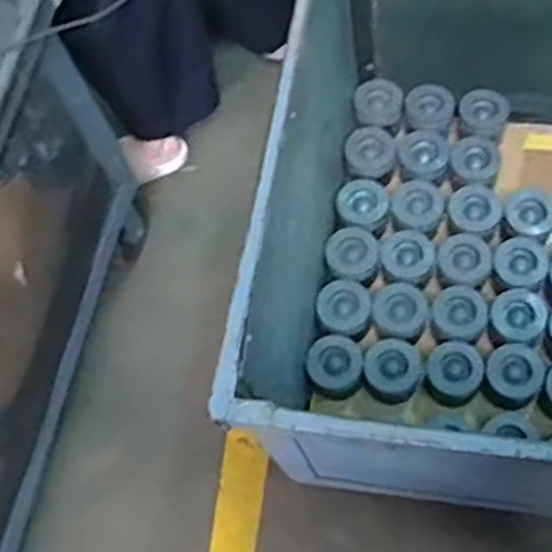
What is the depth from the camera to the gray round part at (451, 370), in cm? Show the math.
Edges: (454, 341), (454, 406)
Physical span across the view ≈ 10.3 cm
Apparent span = 406 - 341 = 65 px
Focal length ≈ 780 px
Depth = focal length * physical span / apparent span = 780 * 10.3 / 65 = 123.6 cm
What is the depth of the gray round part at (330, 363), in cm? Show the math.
Edges: (334, 334), (334, 399)
Physical span across the view ≈ 10.3 cm
Apparent span = 399 - 334 = 65 px
Depth = focal length * physical span / apparent span = 780 * 10.3 / 65 = 123.6 cm
